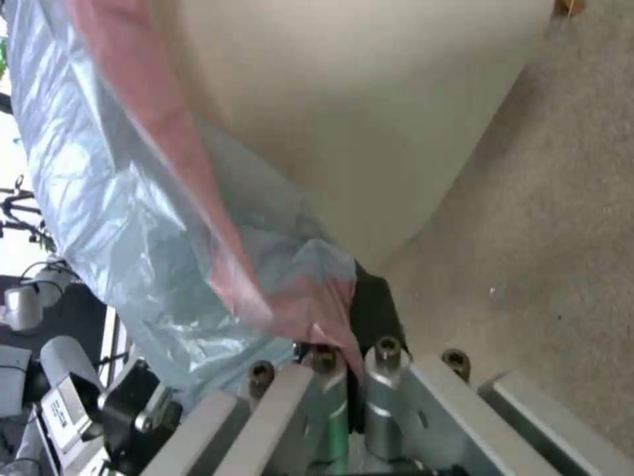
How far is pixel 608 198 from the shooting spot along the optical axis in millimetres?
319

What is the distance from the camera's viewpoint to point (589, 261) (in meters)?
0.324

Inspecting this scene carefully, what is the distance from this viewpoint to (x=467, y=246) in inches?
17.35

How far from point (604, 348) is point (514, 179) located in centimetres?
16.7

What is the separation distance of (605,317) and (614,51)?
20.6 centimetres

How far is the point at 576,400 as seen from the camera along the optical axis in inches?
12.52

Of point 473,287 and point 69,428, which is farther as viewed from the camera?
point 473,287

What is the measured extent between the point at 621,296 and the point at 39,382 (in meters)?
1.654

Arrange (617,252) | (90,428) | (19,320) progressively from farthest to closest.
(19,320)
(617,252)
(90,428)

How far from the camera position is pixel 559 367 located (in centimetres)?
33.4

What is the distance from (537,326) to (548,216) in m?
0.094

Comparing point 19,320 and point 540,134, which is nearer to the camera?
point 540,134

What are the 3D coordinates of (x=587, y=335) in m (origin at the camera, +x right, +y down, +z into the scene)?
(0.272, 0.074, 0.318)

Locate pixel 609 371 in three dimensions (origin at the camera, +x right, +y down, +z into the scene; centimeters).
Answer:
(27.8, 9.6, 30.1)

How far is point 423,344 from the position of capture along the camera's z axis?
47.5cm

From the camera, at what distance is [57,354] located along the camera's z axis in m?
1.180

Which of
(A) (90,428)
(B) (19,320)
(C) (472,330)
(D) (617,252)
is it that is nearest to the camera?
(A) (90,428)

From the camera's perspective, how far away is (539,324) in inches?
13.93

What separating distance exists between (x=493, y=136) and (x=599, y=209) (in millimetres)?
143

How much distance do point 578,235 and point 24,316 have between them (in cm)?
142.4

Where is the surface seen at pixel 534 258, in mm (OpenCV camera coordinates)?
(251, 19, 367)

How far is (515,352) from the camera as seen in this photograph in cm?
37.0
